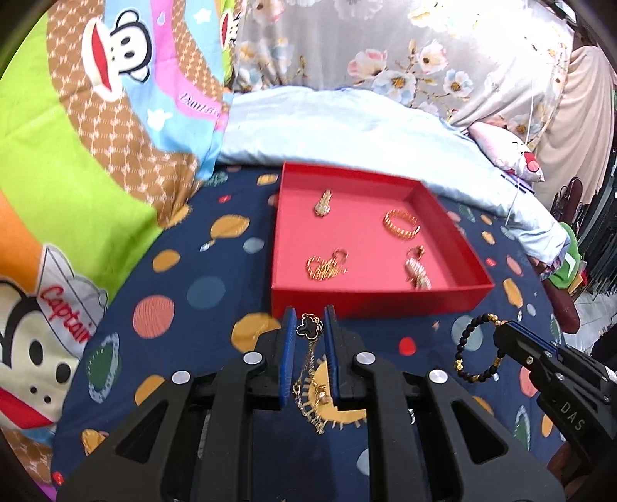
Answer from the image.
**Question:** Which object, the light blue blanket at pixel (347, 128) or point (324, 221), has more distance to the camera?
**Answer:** The light blue blanket at pixel (347, 128)

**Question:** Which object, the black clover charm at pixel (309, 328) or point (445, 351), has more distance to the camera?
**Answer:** Point (445, 351)

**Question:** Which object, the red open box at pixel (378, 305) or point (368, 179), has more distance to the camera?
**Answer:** Point (368, 179)

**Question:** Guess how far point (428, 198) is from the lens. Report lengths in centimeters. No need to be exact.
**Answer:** Roughly 35 cm

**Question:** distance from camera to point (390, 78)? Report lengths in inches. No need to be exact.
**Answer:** Roughly 35 in

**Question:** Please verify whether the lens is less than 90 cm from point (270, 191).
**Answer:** Yes

